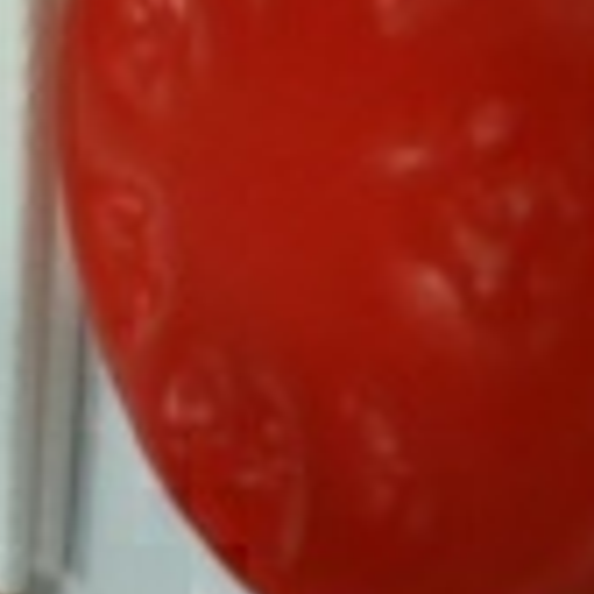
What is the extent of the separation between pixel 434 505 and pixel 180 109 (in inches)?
1.36

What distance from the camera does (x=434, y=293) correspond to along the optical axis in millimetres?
59

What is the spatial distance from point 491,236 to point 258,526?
0.033m

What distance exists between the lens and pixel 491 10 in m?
0.053

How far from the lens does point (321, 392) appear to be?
6.9 cm

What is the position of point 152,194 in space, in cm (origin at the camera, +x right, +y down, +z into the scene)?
(-1.1, -0.8, 8.4)

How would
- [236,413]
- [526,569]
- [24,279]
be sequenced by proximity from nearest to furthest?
[526,569], [236,413], [24,279]

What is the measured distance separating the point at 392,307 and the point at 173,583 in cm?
5.5

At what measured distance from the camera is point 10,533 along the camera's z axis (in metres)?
0.110

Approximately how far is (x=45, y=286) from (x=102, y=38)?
0.089 feet

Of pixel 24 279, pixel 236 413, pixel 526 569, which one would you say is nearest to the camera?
pixel 526 569

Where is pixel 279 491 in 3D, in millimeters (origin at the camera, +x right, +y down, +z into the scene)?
(-1, 14, 75)

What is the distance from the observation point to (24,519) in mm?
110

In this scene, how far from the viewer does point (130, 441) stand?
0.106 metres

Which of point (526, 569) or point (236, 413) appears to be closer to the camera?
point (526, 569)

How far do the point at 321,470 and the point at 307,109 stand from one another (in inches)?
0.92

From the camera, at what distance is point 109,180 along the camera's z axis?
88 millimetres

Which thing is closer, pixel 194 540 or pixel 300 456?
pixel 300 456

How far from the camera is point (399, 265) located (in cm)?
6.1

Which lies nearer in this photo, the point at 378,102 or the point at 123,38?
the point at 378,102

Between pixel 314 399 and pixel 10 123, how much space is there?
0.138ft

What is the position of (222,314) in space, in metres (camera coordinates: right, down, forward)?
(-0.005, 0.001, 0.078)

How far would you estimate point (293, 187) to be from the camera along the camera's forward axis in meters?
0.068
